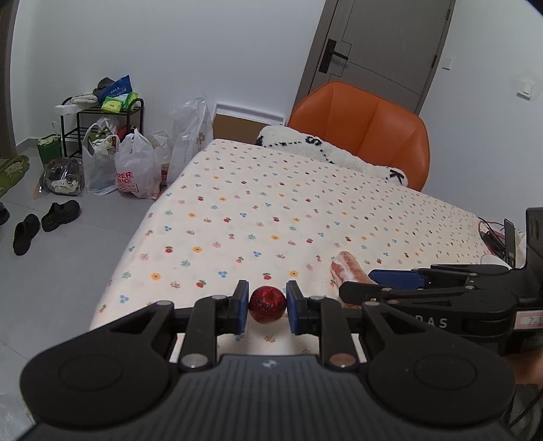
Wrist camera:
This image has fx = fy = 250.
Camera distance of the grey door near [384, 54]? -> 48.7 inches
Camera distance of the floral tablecloth near [272, 210]? -> 11.6 inches
Camera distance of the orange chair near [360, 129]? -> 29.8 inches
Camera distance of the small red apple near [267, 304]? -> 5.1 inches
Camera distance of the black shelf rack near [129, 111]? -> 49.5 inches
